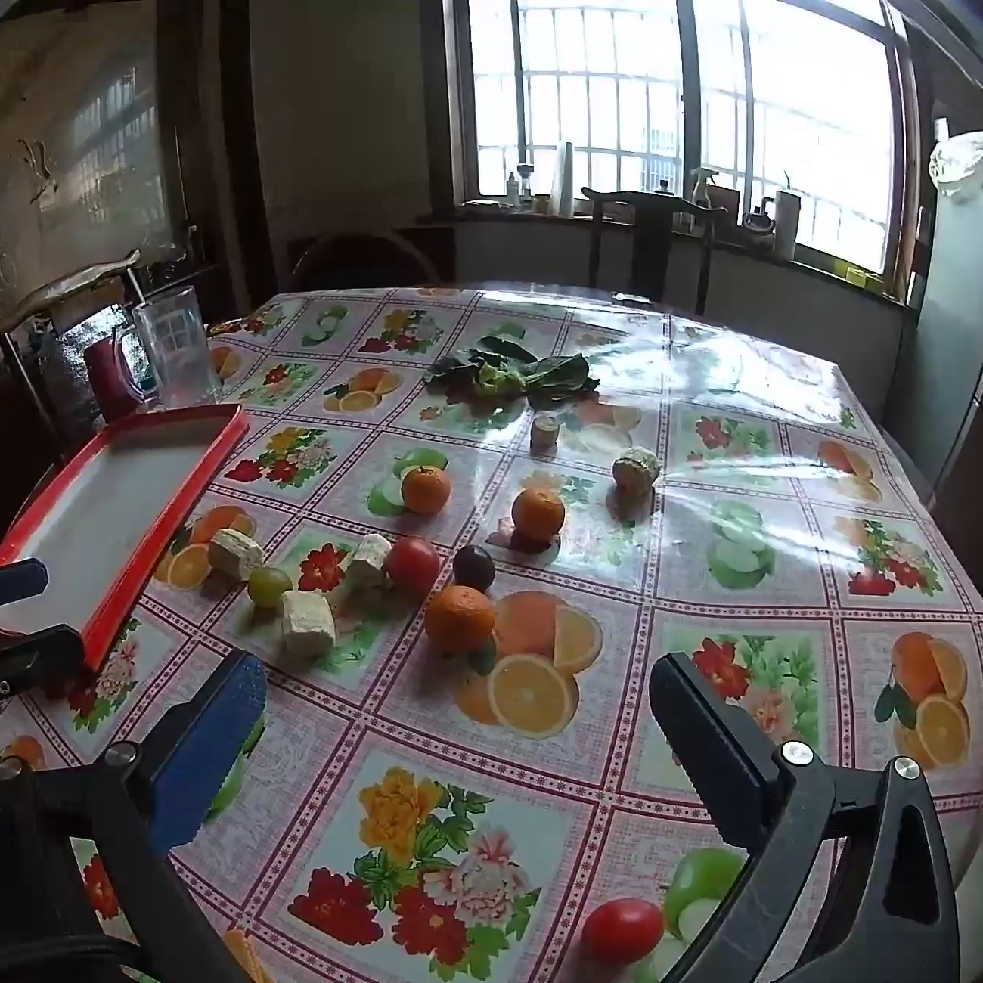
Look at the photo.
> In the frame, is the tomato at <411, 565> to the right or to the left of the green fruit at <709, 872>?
Left
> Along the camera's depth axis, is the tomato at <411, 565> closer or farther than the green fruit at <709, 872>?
Farther
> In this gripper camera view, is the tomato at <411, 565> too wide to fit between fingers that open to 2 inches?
No
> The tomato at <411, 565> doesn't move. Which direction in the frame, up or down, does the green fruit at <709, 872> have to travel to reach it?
Up
